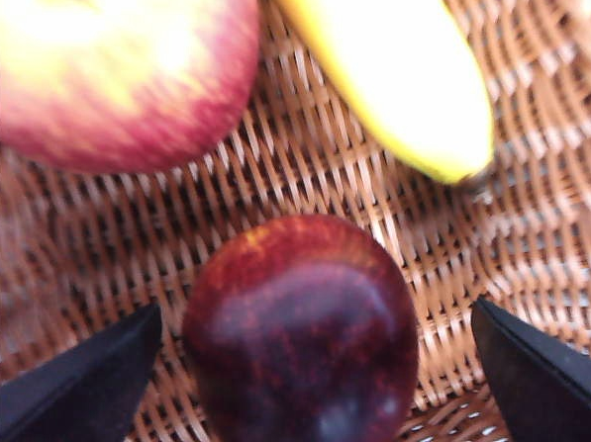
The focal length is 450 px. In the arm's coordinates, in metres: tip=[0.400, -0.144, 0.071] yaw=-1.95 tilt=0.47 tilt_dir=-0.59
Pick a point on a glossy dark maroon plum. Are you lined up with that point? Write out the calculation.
Glossy dark maroon plum: at (302, 328)
Spot straight below the gripper: (321, 313)
Error right in the image: about -0.008 m
Error up in the image: about 0.001 m
Image right, in the arm's axes = (cos(yaw), sin(yaw)) = (cos(-1.95), sin(-1.95)) = (-0.370, -0.929)
Image up, in the arm's axes = (-sin(yaw), cos(yaw)) = (0.929, -0.370)
Move = error right * image right + error up * image up = -0.008 * (-0.370, -0.929) + 0.001 * (0.929, -0.370) = (0.004, 0.007) m
Goal = tip + move = (0.400, -0.144) + (0.004, 0.007) = (0.404, -0.137) m
Length of the move = sqrt(0.004^2 + 0.007^2) = 0.008 m
Lined up (within 0.02 m)? 0.008 < 0.02, so yes
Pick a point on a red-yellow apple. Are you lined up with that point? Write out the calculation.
Red-yellow apple: at (118, 61)
Spot straight below the gripper: (321, 313)
Error right in the image: about -0.043 m
Error up in the image: about 0.053 m
Image right, in the arm's axes = (cos(yaw), sin(yaw)) = (cos(-1.95), sin(-1.95)) = (-0.370, -0.929)
Image up, in the arm's axes = (-sin(yaw), cos(yaw)) = (0.929, -0.370)
Move = error right * image right + error up * image up = -0.043 * (-0.370, -0.929) + 0.053 * (0.929, -0.370) = (0.065, 0.020) m
Goal = tip + move = (0.400, -0.144) + (0.065, 0.020) = (0.465, -0.124) m
Length of the move = sqrt(0.065^2 + 0.020^2) = 0.068 m
Lined up (within 0.02 m)? 0.068 >= 0.02, so no
